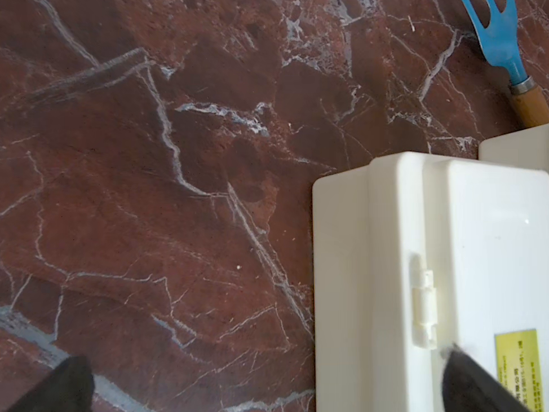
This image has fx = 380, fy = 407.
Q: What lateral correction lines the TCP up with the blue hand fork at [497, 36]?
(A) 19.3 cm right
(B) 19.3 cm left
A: (A) 19.3 cm right
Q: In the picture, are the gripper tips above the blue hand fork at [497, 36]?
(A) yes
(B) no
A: (B) no
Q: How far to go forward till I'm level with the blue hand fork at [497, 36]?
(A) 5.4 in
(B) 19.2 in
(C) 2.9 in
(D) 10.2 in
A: (D) 10.2 in
